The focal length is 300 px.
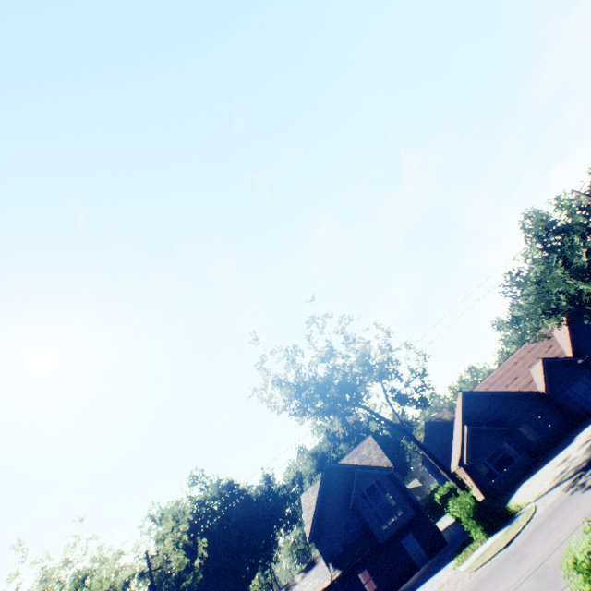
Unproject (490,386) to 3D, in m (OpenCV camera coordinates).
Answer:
(22.37, 10.42, 33.84)

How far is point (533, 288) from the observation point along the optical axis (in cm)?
3048

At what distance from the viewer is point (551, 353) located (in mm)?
31953

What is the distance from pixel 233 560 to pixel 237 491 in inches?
388

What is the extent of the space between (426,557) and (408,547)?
1.48 meters

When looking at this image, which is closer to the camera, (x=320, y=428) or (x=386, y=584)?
(x=386, y=584)

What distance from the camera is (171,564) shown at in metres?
33.2

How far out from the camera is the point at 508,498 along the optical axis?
23.1m

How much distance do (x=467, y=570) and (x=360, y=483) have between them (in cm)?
1378

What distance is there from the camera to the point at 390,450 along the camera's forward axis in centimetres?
6278

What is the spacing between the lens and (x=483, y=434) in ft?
91.8

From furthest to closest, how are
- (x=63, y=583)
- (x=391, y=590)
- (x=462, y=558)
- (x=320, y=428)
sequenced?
1. (x=320, y=428)
2. (x=63, y=583)
3. (x=391, y=590)
4. (x=462, y=558)

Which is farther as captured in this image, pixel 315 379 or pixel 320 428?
pixel 320 428

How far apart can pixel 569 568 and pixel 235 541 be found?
59773 mm

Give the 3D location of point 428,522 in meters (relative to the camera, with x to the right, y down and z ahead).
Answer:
(12.09, 20.69, 26.97)

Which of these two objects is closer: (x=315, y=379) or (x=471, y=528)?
(x=471, y=528)

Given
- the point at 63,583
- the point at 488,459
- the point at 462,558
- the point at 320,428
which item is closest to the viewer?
the point at 462,558

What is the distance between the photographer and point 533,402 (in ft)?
94.8

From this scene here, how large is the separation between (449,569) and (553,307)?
22769 millimetres

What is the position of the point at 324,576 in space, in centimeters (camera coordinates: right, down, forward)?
(271, 2620, 2753)

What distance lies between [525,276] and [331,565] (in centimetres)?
3379

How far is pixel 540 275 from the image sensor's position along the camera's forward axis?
28.7 meters

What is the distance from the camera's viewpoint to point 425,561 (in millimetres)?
25781
